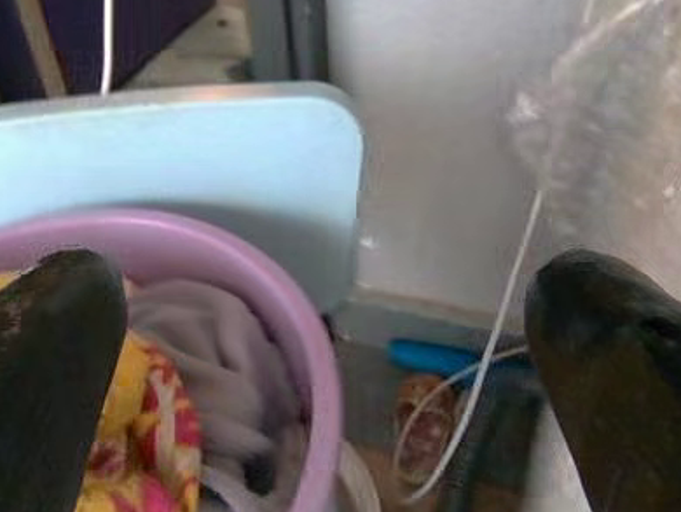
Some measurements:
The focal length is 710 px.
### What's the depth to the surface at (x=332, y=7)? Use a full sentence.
As far as I can tell, the surface at (x=332, y=7) is 31in from the camera.

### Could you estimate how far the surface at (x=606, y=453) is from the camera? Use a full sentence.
Along the camera's viewing axis, the surface at (x=606, y=453) is 3in out.

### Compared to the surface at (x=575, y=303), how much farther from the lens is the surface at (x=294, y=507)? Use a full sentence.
The surface at (x=294, y=507) sits deeper in the scene than the surface at (x=575, y=303), by 8in.

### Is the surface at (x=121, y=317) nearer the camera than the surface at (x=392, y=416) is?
Yes.

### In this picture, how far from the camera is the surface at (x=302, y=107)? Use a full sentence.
The camera sees the surface at (x=302, y=107) at a depth of 17in.

